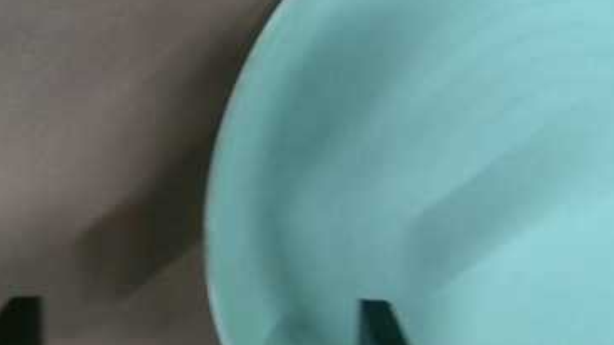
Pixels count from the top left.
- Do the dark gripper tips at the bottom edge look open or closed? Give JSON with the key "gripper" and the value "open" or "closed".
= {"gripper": "open"}
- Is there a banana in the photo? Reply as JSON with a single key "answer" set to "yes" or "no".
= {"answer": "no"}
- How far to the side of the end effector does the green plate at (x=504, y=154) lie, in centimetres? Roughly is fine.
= 8 to the right
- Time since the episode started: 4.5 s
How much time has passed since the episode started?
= 4.5 seconds have passed since the episode started.
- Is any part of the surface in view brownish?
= Yes, it is.
